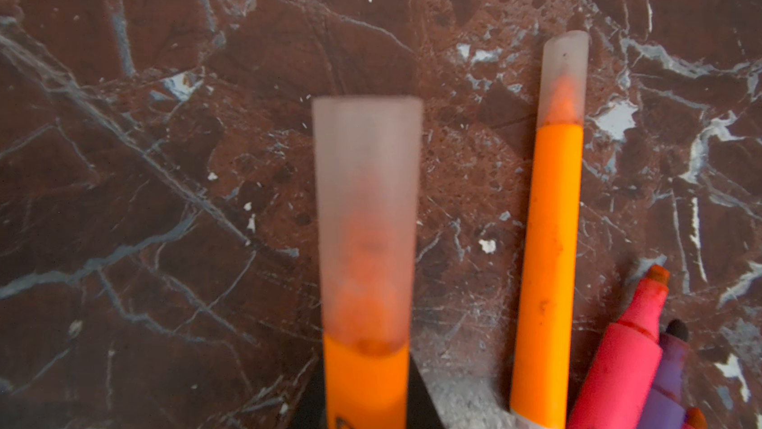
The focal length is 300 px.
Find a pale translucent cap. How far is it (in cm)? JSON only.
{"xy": [564, 55], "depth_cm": 11.5}
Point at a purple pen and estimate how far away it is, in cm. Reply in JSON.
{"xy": [663, 415], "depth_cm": 9.9}
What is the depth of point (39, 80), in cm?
10.2
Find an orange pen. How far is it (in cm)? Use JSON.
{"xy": [540, 374], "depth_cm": 9.7}
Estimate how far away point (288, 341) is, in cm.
10.0
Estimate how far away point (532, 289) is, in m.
0.103
